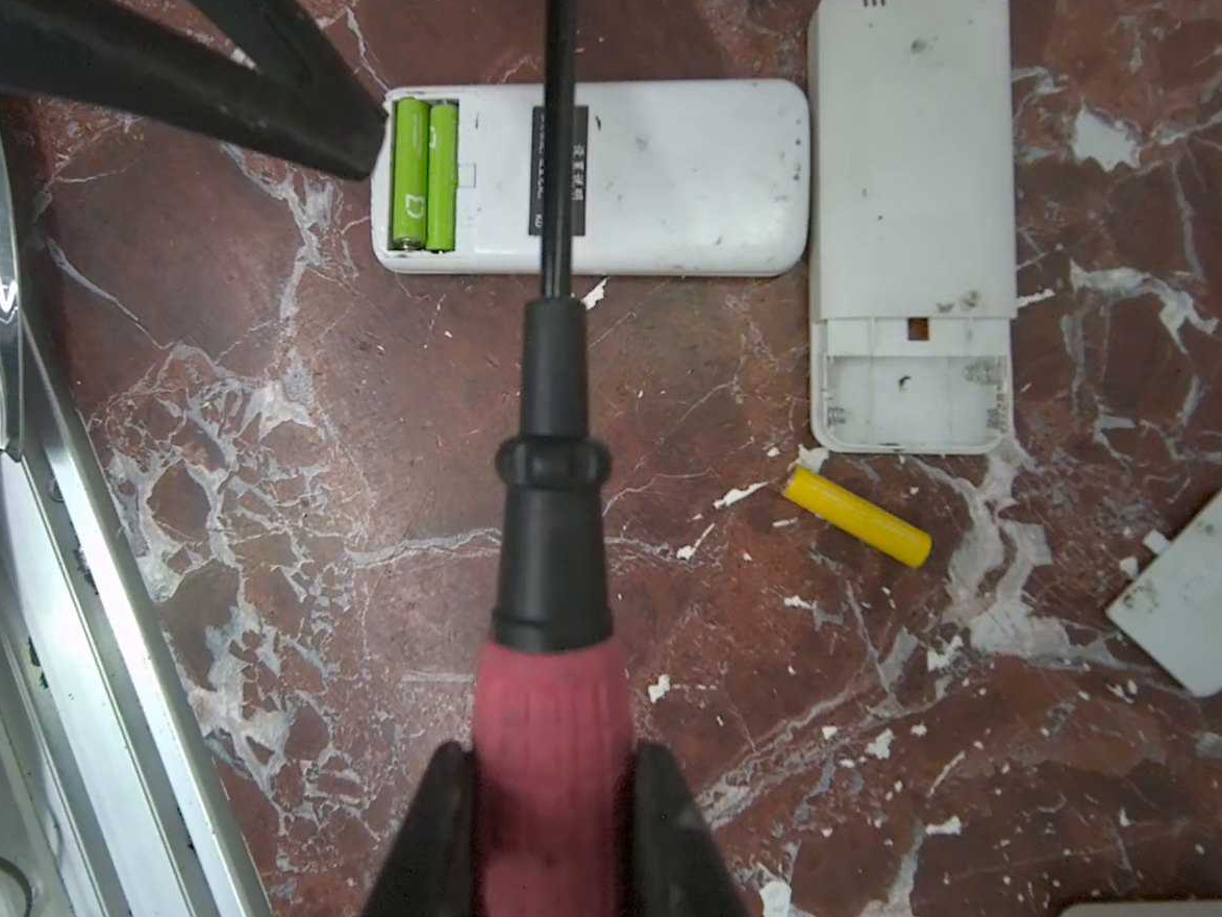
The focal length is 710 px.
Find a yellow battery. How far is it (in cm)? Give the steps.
Pixel: (843, 509)
Opposite edges: (790, 480), (928, 555)
Apparent size = √((928 − 790)² + (555 − 480)²) = 157 px
Actual size ≈ 4.4 cm
Depth = focal length × actual size / apparent size = 710 × 4.4 / 157 = 19.9 cm
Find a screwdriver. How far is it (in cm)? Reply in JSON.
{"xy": [551, 709], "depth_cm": 8.5}
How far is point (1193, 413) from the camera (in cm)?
20.7
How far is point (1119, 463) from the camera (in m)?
0.209
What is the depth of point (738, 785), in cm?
21.9
